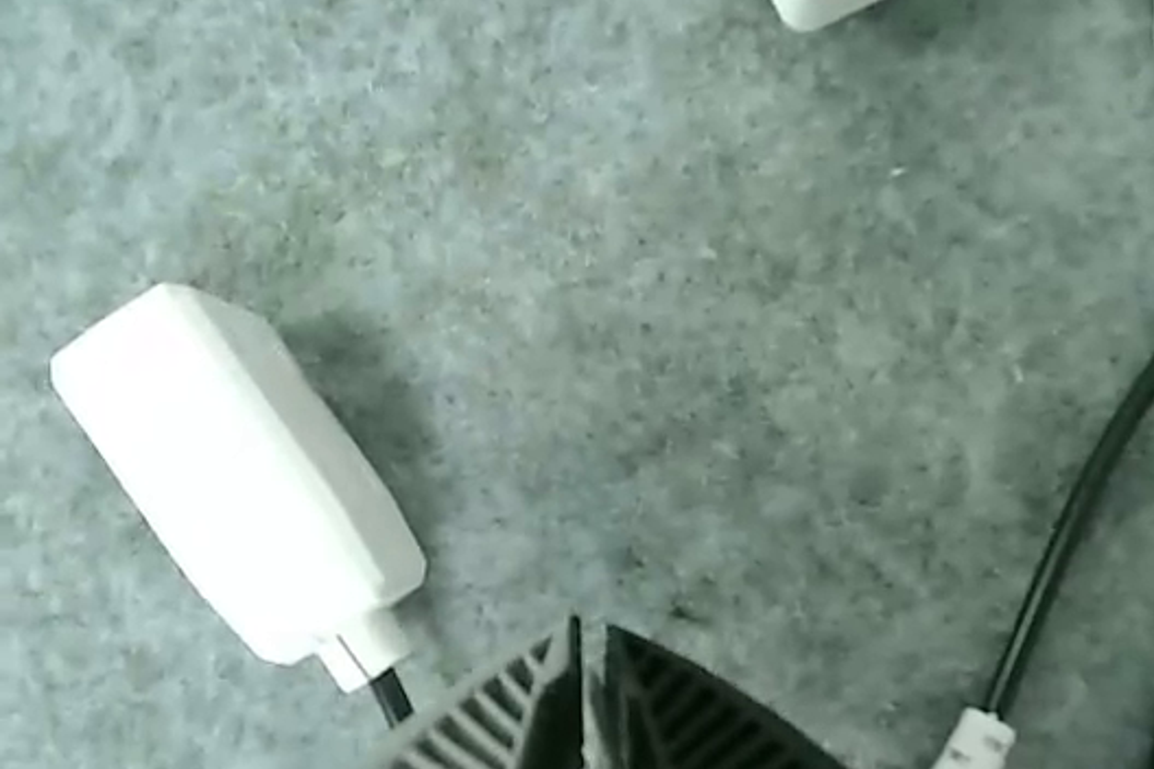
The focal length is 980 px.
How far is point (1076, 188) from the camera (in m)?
0.14
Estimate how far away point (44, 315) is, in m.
0.16
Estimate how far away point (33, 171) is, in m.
0.16
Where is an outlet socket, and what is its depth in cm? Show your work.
Location: (234, 479)
Endpoints: (125, 304), (384, 670)
Size in the image = √((384 − 125)² + (670 − 304)²) = 448 px
Real size ≈ 5.7 cm
Depth = focal length × real size / size in the image = 980 × 5.7 / 448 = 12.5 cm
